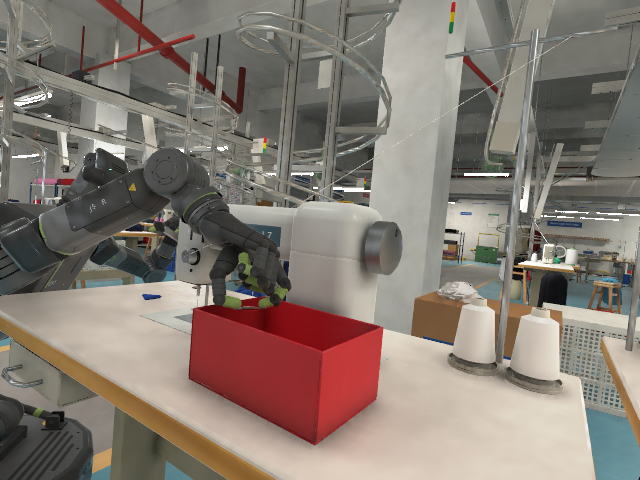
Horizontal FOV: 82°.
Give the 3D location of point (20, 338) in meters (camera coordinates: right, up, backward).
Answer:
(-0.542, -0.178, -0.665)

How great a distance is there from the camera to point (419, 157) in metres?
3.293

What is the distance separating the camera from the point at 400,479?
1.118 ft

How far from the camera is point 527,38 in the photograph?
1.870 meters

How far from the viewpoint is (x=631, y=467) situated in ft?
5.619

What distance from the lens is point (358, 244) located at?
1.822 ft

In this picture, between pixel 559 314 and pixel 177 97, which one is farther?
pixel 177 97

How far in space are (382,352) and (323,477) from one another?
0.379m

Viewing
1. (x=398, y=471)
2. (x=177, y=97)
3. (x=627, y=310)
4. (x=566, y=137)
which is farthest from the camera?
(x=566, y=137)

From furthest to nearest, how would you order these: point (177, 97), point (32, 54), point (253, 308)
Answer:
point (177, 97), point (32, 54), point (253, 308)

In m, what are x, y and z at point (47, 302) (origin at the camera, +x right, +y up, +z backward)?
(-0.612, -0.140, -0.825)

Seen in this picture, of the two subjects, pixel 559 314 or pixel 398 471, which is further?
pixel 559 314

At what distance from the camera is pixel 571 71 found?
5.638 meters

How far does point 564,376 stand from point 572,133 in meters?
12.083

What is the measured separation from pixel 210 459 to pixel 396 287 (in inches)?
122.95

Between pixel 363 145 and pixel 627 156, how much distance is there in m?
5.493

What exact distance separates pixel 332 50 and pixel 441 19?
2.503 meters

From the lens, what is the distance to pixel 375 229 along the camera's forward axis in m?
0.552

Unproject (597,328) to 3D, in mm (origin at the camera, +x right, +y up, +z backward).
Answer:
(1730, -552, -2290)

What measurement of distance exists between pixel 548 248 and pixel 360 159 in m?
9.859

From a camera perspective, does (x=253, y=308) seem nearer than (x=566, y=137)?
Yes

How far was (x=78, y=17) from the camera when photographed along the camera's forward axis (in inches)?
246.83

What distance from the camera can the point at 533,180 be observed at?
800.5 centimetres
